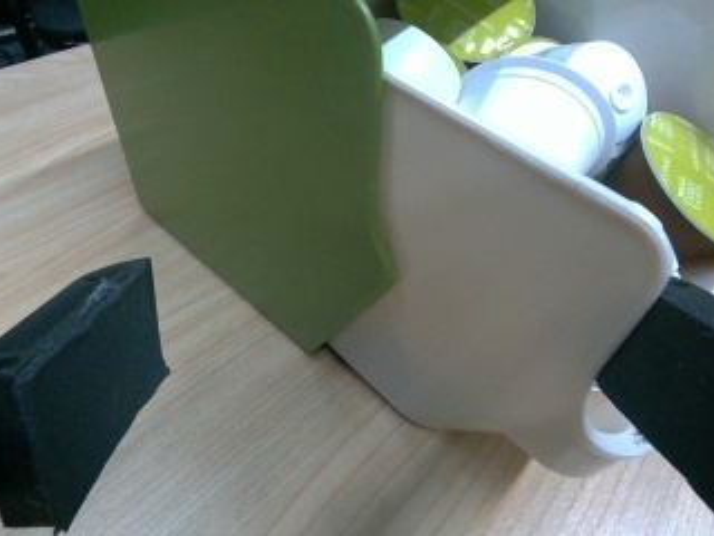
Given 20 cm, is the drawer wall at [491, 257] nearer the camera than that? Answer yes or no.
yes
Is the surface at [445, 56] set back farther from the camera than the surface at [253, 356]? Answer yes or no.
no
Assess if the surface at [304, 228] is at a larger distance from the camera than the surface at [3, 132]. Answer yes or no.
no
